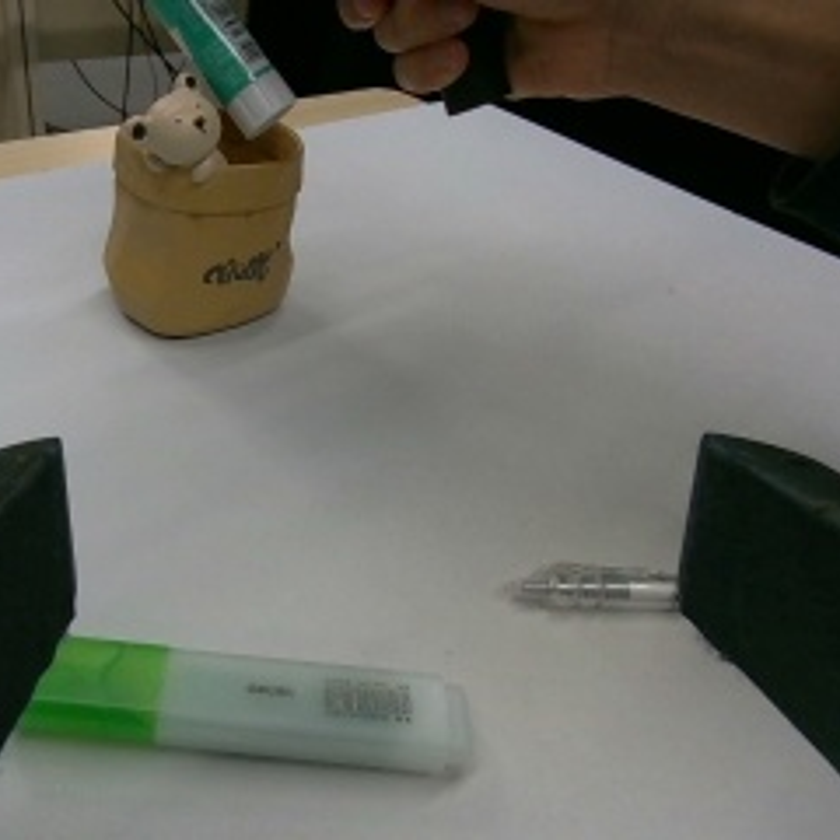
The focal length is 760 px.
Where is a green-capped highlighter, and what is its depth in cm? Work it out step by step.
Location: (253, 701)
Edges: (246, 755), (255, 661)
Apparent size = √((255 − 246)² + (755 − 661)²) = 94 px
Physical size ≈ 2.3 cm
Distance = focal length × physical size / apparent size = 760 × 2.3 / 94 = 18.6 cm
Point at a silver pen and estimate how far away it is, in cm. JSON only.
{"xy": [596, 586], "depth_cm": 25.4}
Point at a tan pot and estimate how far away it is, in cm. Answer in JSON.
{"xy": [204, 239], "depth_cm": 30.5}
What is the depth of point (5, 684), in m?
0.08
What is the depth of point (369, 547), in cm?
25.9
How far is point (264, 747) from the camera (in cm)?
19.2
